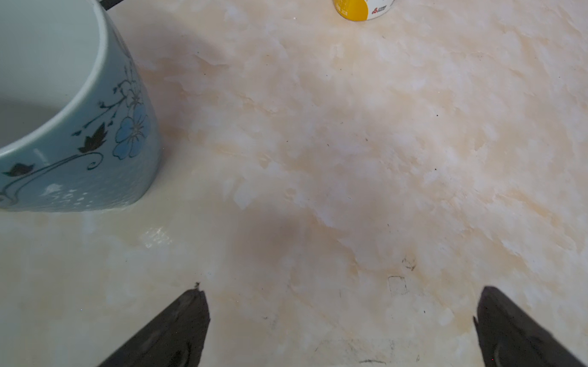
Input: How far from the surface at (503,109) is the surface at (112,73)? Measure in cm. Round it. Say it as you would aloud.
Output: twenty-nine centimetres
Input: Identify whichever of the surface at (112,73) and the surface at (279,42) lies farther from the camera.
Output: the surface at (279,42)
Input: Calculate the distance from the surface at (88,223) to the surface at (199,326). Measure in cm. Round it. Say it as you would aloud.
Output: thirteen centimetres
